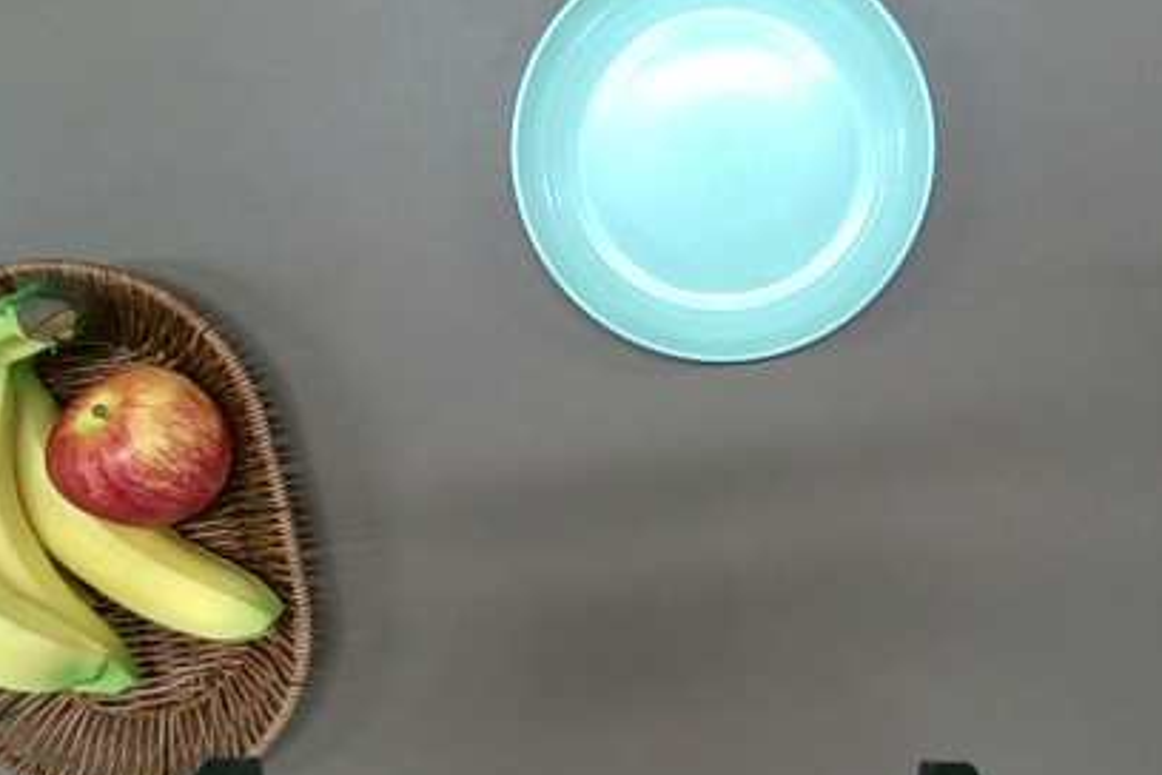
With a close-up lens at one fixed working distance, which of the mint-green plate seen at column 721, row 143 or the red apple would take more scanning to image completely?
the mint-green plate
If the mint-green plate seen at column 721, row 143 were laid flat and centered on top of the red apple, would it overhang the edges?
yes
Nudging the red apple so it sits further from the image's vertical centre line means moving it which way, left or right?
left
